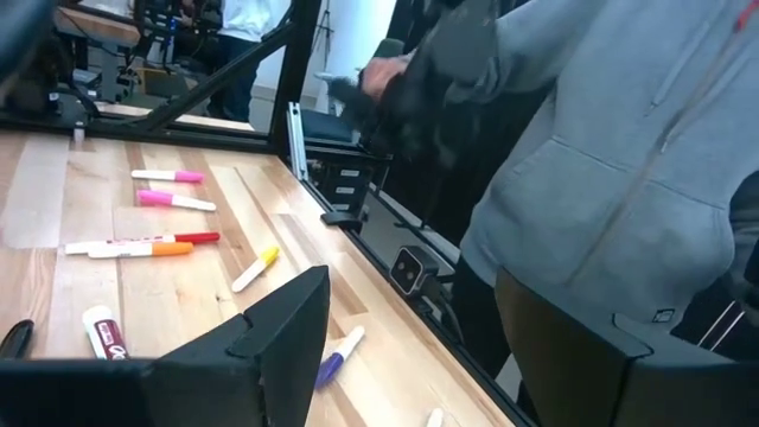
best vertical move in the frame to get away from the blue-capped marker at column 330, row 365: up
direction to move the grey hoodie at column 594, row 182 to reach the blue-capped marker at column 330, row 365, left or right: left
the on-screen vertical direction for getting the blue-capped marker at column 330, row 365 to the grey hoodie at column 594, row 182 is up
